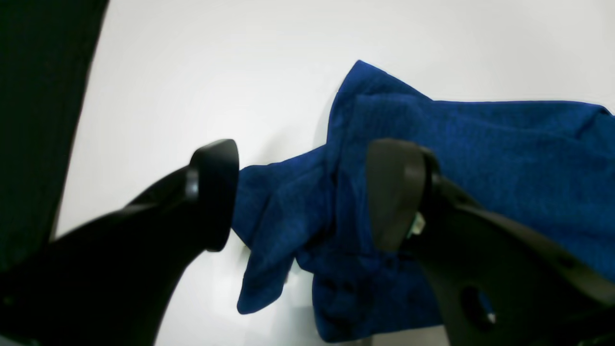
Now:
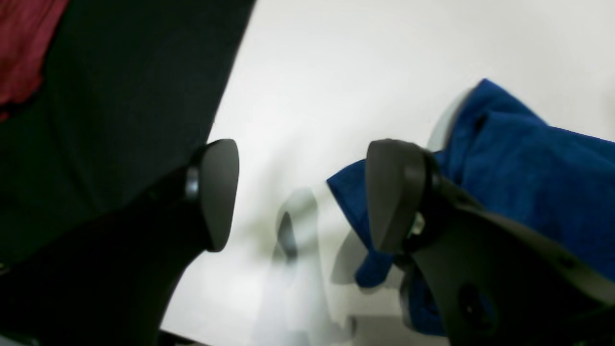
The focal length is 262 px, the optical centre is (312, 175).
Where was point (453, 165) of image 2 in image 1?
[331, 159]
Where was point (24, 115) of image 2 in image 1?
out of view
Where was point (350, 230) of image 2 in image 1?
[241, 247]
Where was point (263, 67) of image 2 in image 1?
[121, 82]
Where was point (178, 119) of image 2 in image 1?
[30, 156]
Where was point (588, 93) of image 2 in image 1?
[471, 59]
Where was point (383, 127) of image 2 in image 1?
[263, 128]
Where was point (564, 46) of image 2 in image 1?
[442, 12]
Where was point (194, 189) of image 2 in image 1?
on the gripper
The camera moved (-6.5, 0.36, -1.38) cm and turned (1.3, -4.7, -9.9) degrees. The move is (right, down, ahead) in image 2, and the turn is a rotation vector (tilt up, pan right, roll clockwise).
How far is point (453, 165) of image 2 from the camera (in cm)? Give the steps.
Match in image 1: (331, 159)
Lens distortion: small
With the camera's turn undone = (331, 159) rotated by (-1.3, 4.7, 9.9) degrees = (355, 170)
Parallax in x = 355 − 453 = -98 px
Pixels from centre = 355 − 312 = 43 px
Depth = (focal length × move right − pixels from centre × move ahead) ÷ parallax = (262 × (-6.5) − 43 × (-1.38)) ÷ (-98) = (-1703 − (-59.34)) ÷ (-98) = -1643.66 ÷ (-98) = 16.8 cm
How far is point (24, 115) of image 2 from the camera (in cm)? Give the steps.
Match in image 1: out of view, so can't triangulate
Estimated depth ≈ 20.3 cm
